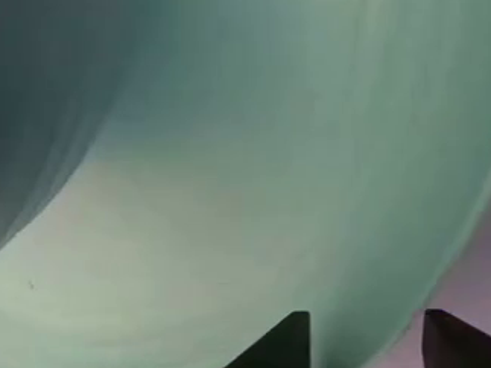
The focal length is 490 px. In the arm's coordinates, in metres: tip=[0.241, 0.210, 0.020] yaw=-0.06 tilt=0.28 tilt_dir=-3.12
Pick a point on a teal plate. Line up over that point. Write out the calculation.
Teal plate: pixel (283, 196)
Where the gripper would land: (373, 303)
Offset right in the picture ≈ -0.023 m
Offset up in the picture ≈ 0.024 m
Picture right, in the arm's axes = (cos(yaw), sin(yaw)) = (cos(-0.06), sin(-0.06)) = (0.998, -0.060)
Picture up, in the arm's axes = (-sin(yaw), cos(yaw)) = (0.060, 0.998)
Move = offset right × picture right + offset up × picture up = -0.023 × (0.998, -0.060) + 0.024 × (0.060, 0.998) = (-0.022, 0.025) m
New position = tip + move = (0.241, 0.210) + (-0.022, 0.025) = (0.219, 0.235) m
Distance to move = √((-0.022)² + 0.025²) = 0.033 m
Lined up already (within 0.02 m)? 0.033 ≥ 0.02, so no
